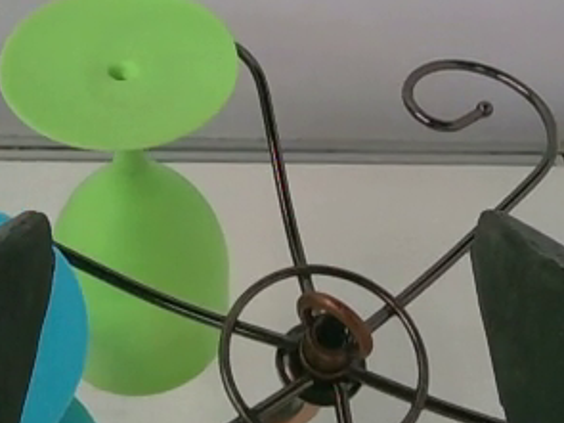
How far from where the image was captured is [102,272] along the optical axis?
28.9cm

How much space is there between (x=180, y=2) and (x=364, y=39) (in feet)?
1.319

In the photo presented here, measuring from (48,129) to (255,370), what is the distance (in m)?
0.357

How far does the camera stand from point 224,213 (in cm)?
61.7

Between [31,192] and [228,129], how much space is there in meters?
0.193

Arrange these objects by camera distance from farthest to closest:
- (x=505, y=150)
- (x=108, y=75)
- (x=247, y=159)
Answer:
(x=505, y=150) > (x=247, y=159) > (x=108, y=75)

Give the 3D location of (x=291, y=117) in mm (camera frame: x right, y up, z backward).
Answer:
(9, 90, -705)

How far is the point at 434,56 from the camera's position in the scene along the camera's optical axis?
2.149 ft

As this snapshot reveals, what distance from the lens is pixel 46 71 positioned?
0.232m

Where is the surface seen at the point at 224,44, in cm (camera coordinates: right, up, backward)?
(-1.9, 5.5, -24.3)

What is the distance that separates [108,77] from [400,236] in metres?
0.428

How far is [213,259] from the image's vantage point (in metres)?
0.313

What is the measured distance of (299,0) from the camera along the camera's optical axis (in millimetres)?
594

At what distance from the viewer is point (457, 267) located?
620mm

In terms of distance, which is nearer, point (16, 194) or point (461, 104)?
point (16, 194)

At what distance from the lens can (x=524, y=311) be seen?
0.123 metres

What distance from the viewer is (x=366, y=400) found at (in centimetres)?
54.2

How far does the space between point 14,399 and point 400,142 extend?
646mm

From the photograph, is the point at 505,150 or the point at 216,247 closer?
the point at 216,247

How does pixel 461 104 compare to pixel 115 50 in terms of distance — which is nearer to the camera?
pixel 115 50

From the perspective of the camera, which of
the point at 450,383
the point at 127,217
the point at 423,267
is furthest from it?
the point at 423,267

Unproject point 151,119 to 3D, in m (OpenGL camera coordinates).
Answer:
(-0.039, 0.028, -0.224)

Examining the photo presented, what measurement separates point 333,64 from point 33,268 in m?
0.545
